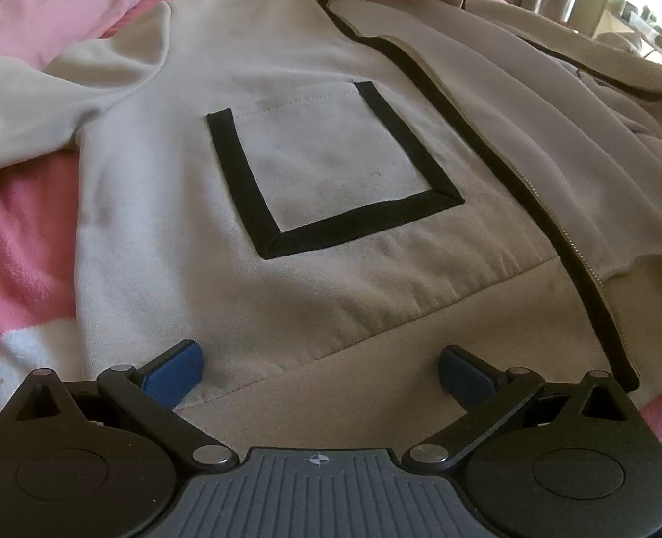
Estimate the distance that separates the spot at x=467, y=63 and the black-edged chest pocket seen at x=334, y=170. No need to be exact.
17 centimetres
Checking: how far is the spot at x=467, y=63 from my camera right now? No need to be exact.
26 centimetres
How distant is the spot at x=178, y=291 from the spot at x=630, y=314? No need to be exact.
23 centimetres
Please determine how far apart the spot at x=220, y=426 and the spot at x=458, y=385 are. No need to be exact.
9 centimetres
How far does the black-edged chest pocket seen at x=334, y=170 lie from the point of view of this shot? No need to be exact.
19 centimetres
